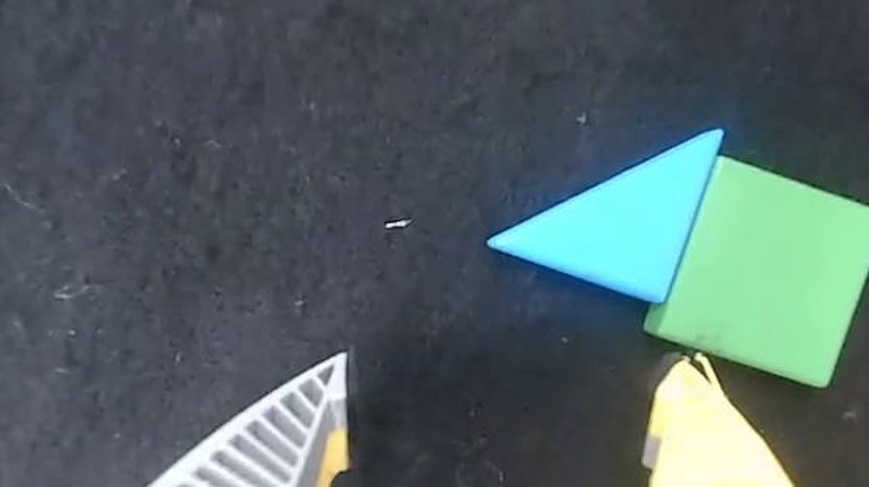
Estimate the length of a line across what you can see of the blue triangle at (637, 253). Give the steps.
Real size ≈ 2.4 cm
Opposite edges: (602, 183), (661, 300)
Size in the image = √((661 − 602)² + (300 − 183)²) = 131 px
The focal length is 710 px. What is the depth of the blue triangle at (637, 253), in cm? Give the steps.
Distance = focal length × real size ÷ size in the image = 710 × 2.4 ÷ 131 = 13.0 cm
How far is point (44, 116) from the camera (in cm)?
13.0
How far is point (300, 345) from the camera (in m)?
0.135
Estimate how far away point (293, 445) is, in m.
0.103
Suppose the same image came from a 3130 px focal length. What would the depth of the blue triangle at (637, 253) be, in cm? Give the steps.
Distance = focal length × real size ÷ size in the image = 3130 × 2.4 ÷ 131 = 57.3 cm
